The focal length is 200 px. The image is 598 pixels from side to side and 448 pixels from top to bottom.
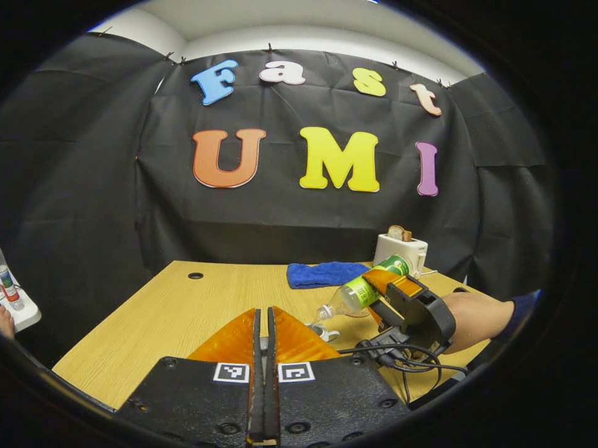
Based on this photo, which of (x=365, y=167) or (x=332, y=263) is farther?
(x=365, y=167)

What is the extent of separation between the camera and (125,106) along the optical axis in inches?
17.62

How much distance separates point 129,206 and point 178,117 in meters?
0.507

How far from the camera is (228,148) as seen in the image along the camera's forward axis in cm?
73.1

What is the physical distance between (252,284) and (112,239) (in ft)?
1.899

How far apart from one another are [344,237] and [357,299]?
1.814ft

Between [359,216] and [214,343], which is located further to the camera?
[359,216]

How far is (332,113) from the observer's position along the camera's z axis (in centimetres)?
76.4

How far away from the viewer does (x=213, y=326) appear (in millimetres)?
328

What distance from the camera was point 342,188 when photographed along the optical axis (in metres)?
0.783

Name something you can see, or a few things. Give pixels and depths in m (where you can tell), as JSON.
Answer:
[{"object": "bottle", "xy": [355, 294], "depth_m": 0.256}, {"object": "white toaster", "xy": [401, 251]}, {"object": "wooden table", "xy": [175, 312], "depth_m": 0.343}, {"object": "blue cloth", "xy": [323, 274], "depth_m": 0.641}]

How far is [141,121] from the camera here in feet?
1.873

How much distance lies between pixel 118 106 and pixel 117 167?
325mm

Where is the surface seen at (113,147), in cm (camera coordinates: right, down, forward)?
(-68.9, -35.6, 46.0)

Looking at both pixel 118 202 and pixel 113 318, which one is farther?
pixel 118 202

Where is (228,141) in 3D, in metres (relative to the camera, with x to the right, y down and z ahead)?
(-0.277, -0.398, 0.732)

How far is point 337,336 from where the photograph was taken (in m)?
0.305

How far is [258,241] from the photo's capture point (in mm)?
753
